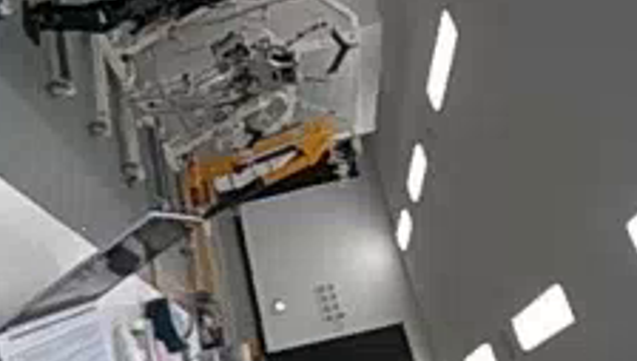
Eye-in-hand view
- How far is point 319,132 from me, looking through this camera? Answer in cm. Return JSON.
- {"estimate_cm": 539.3}
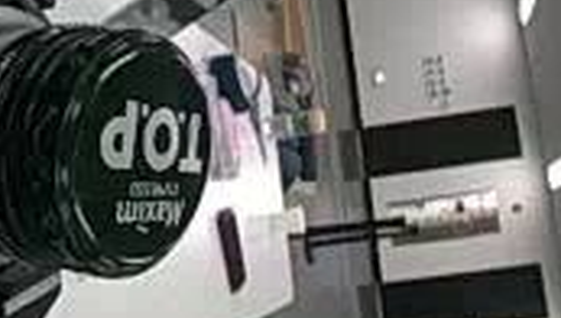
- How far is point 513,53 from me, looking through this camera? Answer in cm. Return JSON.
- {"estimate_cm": 778.8}
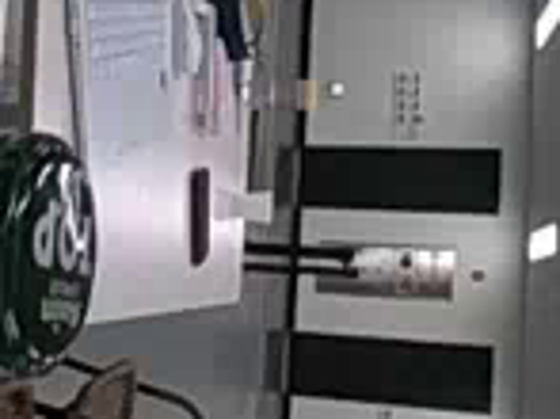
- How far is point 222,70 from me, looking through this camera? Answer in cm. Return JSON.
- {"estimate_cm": 144.1}
